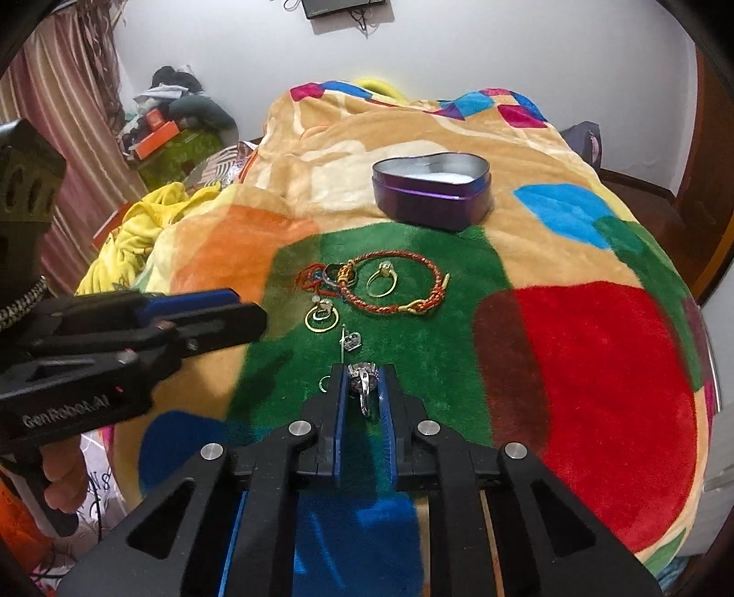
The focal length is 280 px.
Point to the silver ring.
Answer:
(363,385)

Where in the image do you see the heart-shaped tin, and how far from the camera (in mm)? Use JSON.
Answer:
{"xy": [431, 188], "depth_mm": 174}

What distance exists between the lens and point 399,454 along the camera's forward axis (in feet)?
0.226

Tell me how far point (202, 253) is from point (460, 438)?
201mm

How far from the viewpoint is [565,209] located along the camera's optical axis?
7.09 inches

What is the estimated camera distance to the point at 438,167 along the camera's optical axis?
23.2cm

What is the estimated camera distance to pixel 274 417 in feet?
0.389

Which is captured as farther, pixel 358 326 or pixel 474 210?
pixel 474 210

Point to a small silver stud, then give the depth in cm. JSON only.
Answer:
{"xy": [351, 341], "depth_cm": 14.2}

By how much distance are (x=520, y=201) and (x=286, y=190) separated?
9.53 inches

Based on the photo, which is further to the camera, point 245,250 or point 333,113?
point 333,113

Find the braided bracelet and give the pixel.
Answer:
(392,309)

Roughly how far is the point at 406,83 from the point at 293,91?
0.866 meters

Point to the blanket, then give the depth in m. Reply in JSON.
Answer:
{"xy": [597, 368], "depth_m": 0.098}

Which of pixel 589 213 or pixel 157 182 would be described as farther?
pixel 157 182

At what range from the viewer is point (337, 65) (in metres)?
1.079

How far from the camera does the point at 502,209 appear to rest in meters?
0.196

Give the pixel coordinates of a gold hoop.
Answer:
(321, 315)

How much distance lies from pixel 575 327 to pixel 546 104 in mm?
1585

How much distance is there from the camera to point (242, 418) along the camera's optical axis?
0.118m

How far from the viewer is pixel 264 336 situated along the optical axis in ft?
0.500

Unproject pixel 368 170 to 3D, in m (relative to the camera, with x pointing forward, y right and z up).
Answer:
(0.291, 0.012, 0.147)

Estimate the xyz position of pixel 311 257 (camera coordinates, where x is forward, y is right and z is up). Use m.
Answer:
(0.200, -0.032, 0.033)
